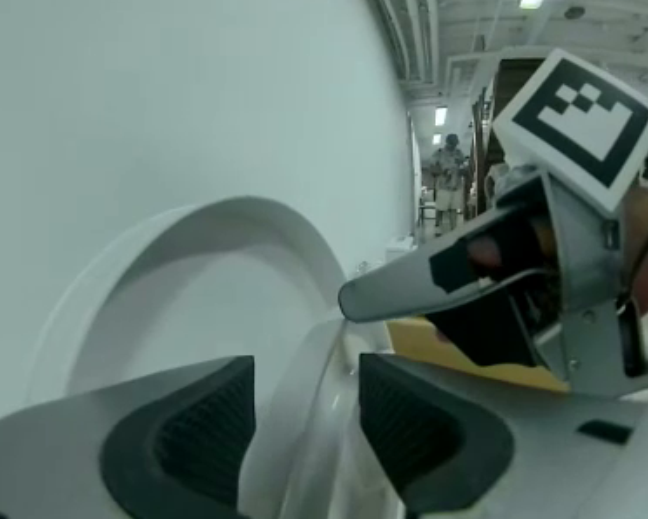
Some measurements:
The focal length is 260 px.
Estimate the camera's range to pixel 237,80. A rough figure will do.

~40 cm

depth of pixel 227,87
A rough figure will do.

~37 cm

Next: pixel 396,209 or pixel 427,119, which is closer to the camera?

Pixel 396,209

